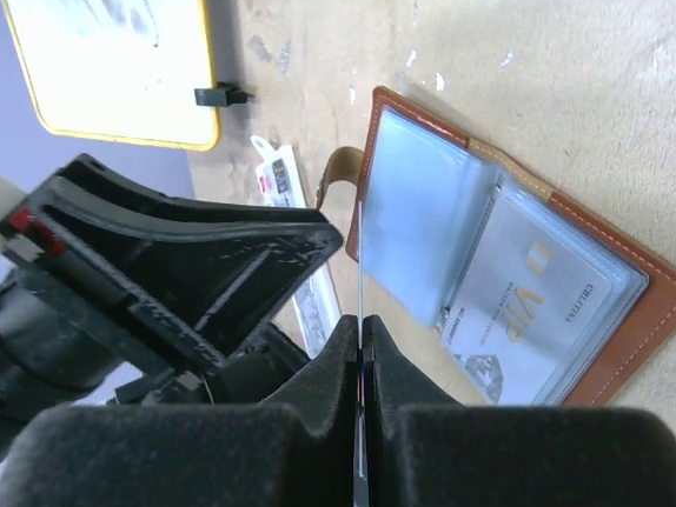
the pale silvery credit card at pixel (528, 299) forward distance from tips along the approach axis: 22mm
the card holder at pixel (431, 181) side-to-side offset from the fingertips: 31mm right
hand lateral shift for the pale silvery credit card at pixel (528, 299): 64mm right
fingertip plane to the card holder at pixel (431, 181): 81mm
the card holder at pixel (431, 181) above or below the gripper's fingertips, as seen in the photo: above
